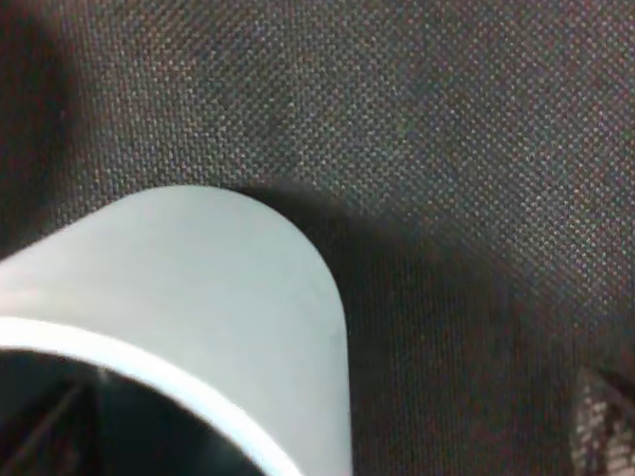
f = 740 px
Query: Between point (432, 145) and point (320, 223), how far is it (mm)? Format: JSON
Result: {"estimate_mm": 34}
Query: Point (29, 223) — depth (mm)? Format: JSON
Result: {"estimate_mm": 179}
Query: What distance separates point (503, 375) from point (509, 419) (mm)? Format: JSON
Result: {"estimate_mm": 12}
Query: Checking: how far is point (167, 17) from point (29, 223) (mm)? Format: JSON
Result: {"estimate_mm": 59}
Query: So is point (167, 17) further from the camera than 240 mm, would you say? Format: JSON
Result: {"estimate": false}
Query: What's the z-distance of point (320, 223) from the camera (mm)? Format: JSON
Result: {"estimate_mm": 186}
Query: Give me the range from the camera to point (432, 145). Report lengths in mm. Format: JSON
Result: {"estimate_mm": 187}
